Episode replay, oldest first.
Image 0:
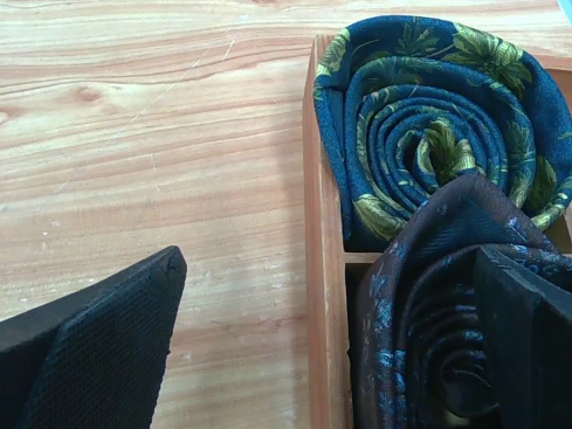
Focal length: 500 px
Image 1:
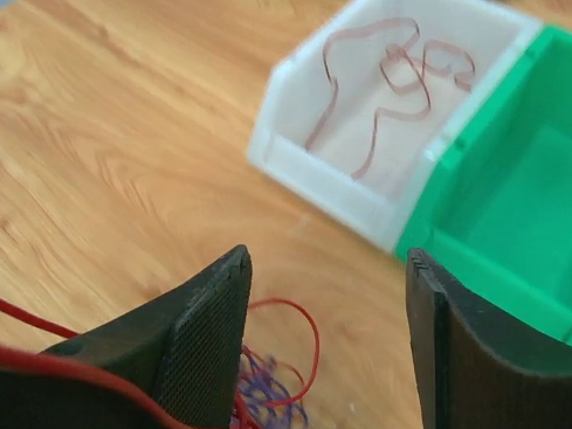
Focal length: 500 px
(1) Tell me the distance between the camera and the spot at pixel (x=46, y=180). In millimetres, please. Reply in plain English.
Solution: The scene depth at the spot at pixel (x=46, y=180) is 398 millimetres.
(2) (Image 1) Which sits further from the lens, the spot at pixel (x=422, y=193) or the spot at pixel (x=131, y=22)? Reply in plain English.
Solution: Of the spot at pixel (x=131, y=22) and the spot at pixel (x=422, y=193), the camera is farther from the spot at pixel (x=131, y=22).
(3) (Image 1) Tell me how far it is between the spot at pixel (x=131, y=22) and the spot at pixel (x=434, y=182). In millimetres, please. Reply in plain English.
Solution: The real-world distance between the spot at pixel (x=131, y=22) and the spot at pixel (x=434, y=182) is approximately 345 millimetres.
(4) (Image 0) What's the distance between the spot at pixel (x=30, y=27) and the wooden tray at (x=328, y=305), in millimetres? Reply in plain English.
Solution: Straight-line distance, the spot at pixel (x=30, y=27) to the wooden tray at (x=328, y=305): 190 millimetres.
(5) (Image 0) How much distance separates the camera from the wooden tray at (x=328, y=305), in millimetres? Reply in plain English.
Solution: The distance from the camera to the wooden tray at (x=328, y=305) is 149 millimetres.
